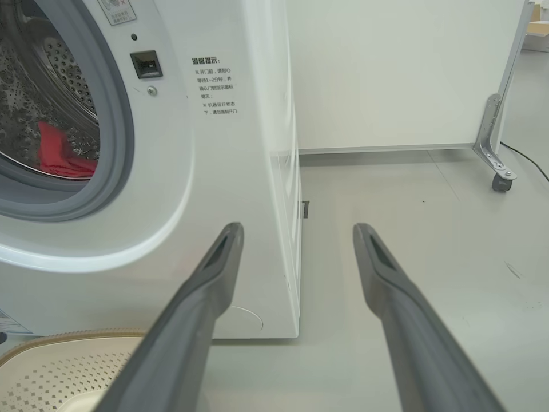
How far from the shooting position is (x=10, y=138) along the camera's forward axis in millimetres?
404

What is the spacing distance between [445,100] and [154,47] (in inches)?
30.57

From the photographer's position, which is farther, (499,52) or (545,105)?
(545,105)

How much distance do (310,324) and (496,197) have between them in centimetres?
60.5

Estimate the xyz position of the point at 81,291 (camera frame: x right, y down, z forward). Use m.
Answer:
(-0.268, 0.119, 0.397)

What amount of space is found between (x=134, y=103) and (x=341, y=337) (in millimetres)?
446

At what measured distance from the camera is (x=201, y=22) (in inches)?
7.31

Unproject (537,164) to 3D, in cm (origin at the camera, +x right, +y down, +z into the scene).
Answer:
(79.1, -12.5, 79.1)

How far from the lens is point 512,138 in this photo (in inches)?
36.40

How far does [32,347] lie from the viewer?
0.371 meters

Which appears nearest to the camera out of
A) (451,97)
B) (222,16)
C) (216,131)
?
(222,16)

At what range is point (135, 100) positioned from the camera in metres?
0.241

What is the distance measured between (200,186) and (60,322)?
394mm

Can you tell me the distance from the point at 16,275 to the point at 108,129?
0.295 metres

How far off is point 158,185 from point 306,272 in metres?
0.378

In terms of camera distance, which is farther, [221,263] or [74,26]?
[74,26]

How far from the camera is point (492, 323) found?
45.4 centimetres

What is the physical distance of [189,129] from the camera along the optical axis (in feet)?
0.810

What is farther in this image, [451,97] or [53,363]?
[451,97]

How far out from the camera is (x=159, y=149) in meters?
0.267

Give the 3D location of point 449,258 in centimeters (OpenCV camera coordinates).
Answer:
(36.6, 11.1, 56.9)

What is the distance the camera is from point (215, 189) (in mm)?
271

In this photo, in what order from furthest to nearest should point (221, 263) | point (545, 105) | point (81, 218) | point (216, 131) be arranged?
point (545, 105) > point (81, 218) > point (216, 131) > point (221, 263)
